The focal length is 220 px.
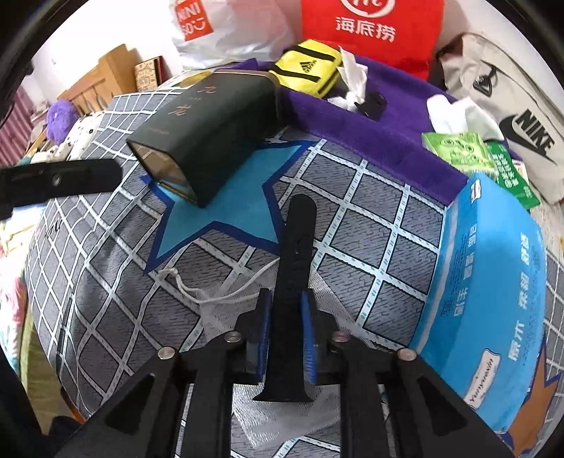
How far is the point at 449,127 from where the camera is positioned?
162 millimetres

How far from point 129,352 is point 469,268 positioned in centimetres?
22.1

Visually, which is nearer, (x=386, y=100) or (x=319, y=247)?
(x=319, y=247)

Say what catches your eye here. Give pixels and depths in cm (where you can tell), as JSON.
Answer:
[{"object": "blue tissue pack", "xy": [494, 282]}, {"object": "white mesh drawstring bag", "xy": [226, 310]}, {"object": "black strap", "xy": [295, 247], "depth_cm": 13.8}]

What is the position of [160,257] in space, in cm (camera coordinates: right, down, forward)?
(-9.4, 1.3, 14.3)

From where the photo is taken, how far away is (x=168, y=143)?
11.2 centimetres

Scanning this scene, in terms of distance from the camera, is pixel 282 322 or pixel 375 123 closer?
pixel 282 322

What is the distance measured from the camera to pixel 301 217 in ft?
0.485

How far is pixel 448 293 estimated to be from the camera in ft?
0.300

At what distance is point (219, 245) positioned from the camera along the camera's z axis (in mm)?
146

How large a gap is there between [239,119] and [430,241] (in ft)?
0.562

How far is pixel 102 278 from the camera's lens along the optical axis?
0.135 meters

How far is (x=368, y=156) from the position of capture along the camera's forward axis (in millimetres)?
170

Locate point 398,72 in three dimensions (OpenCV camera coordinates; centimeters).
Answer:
(16.9, -25.5, 22.1)

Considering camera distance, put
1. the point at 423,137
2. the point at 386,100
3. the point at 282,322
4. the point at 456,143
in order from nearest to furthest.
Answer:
the point at 282,322, the point at 456,143, the point at 423,137, the point at 386,100

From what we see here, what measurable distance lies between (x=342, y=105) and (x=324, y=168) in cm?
8.4

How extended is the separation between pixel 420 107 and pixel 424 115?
0.023 meters

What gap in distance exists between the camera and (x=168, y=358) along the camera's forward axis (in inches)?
2.37
